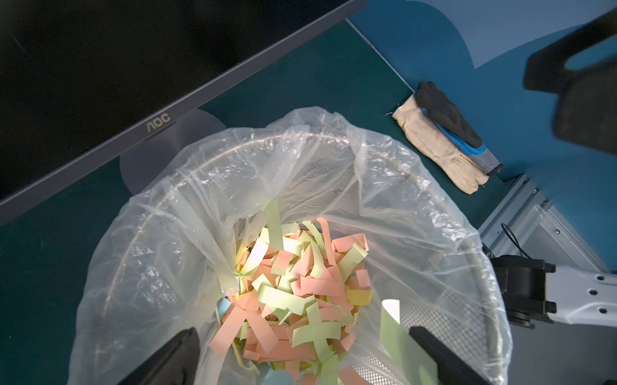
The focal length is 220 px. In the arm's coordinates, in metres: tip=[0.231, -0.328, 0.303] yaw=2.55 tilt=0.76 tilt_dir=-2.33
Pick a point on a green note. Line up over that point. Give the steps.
Green note: pixel (397, 336)
Going straight down, the gripper lands at: (281, 295)
Gap right in the picture ~ 0.043 m
Gap up in the picture ~ -0.003 m
Picture right, in the arm's axes = (cos(yaw), sin(yaw)) = (cos(2.55), sin(2.55)) = (-0.830, 0.558)
Picture up, in the arm's axes = (-sin(yaw), cos(yaw)) = (-0.558, -0.830)
Move = gap right * picture right + gap up * picture up = 0.043 * (-0.830, 0.558) + (-0.003) * (-0.558, -0.830) = (-0.034, 0.026) m
Target = tip + move = (0.231, -0.328) + (-0.034, 0.026) = (0.197, -0.302) m
Length of the move = sqrt((-0.034)**2 + 0.026**2) = 0.043 m
Lined up before the move (within 0.02 m)? 0.043 >= 0.02, so no
